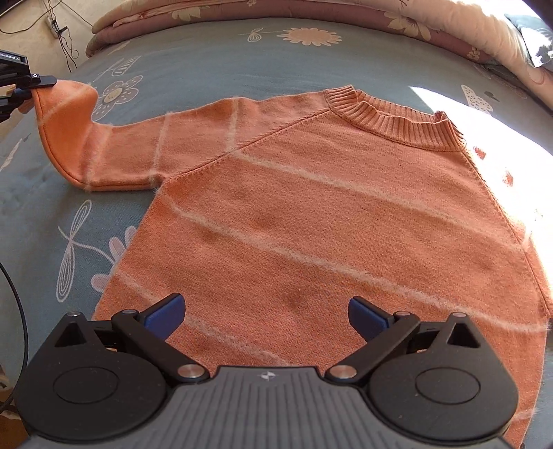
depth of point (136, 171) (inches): 11.5
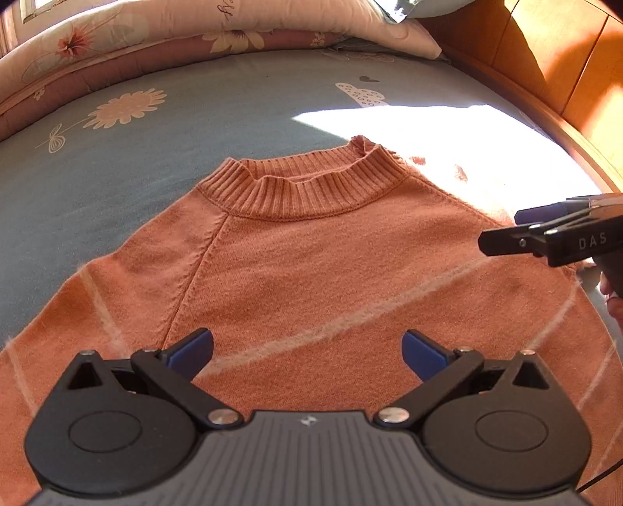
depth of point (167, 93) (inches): 15.2
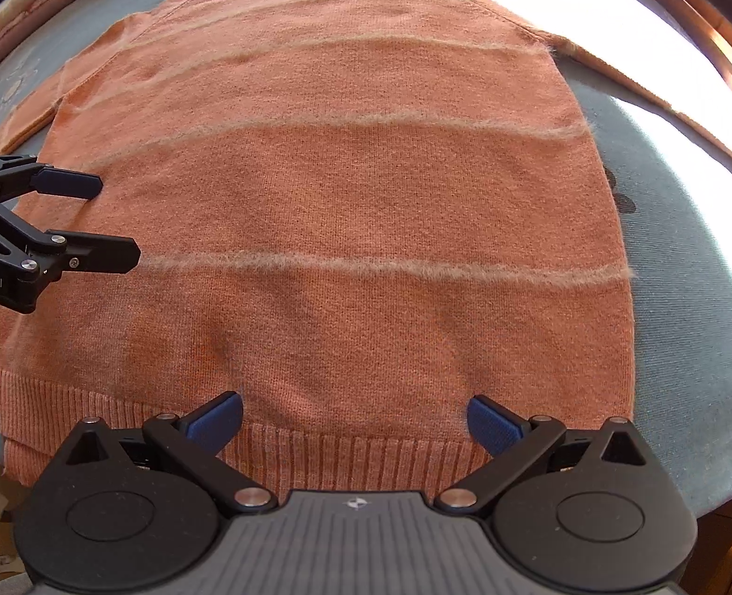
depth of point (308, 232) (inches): 6.5
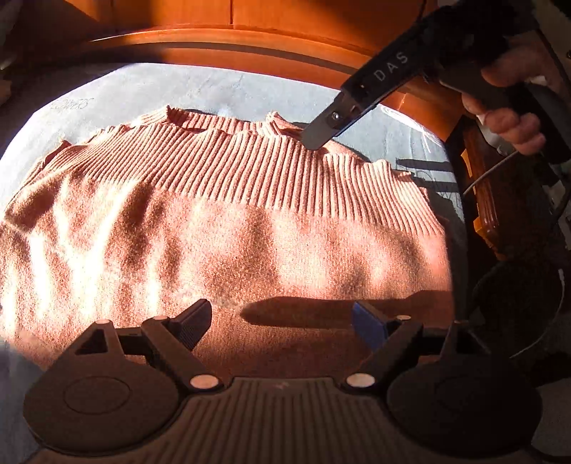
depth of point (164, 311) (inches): 7.1
